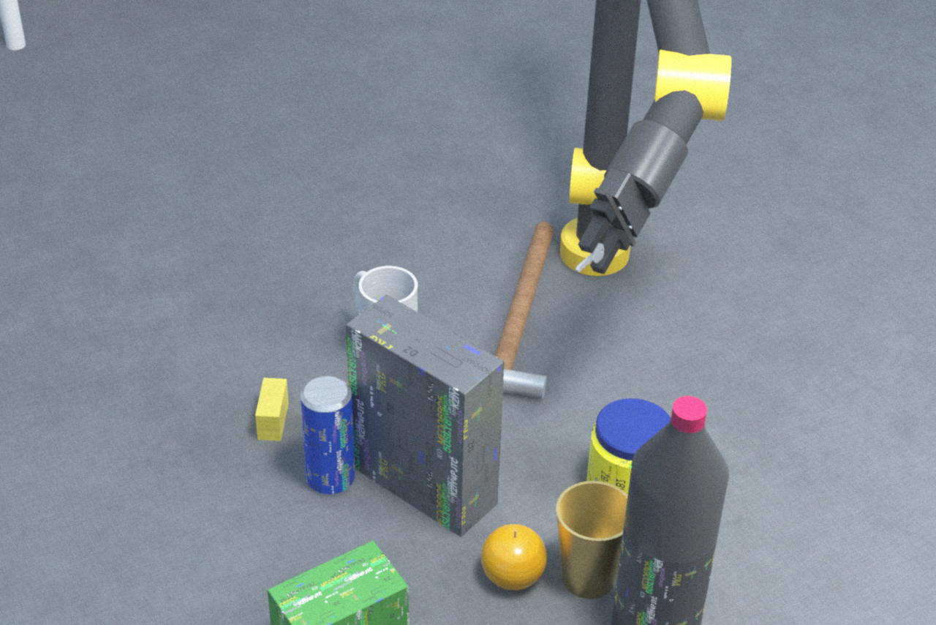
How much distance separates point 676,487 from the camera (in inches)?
55.01

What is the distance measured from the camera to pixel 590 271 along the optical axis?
198.8 cm

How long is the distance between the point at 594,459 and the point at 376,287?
13.68 inches

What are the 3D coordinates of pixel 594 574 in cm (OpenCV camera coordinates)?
(12.7, 26.1, 157.9)

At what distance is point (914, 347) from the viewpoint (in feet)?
6.258

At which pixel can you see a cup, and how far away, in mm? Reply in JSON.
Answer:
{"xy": [591, 519], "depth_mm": 1620}

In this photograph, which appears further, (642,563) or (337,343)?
(337,343)

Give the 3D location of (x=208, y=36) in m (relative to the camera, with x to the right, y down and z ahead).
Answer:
(-0.395, -0.419, 2.404)

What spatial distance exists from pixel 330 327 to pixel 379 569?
45.2 centimetres

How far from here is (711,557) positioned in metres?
1.479

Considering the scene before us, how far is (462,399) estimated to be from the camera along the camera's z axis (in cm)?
153.8

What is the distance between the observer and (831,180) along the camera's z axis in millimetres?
2158

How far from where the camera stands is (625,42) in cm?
183.1

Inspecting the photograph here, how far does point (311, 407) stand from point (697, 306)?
0.564 meters

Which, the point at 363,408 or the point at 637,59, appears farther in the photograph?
the point at 637,59

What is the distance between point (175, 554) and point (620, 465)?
47.2cm

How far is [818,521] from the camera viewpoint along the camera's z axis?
1698 mm

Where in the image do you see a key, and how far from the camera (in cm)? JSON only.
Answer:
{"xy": [594, 257], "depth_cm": 157.8}

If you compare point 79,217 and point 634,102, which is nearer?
point 79,217
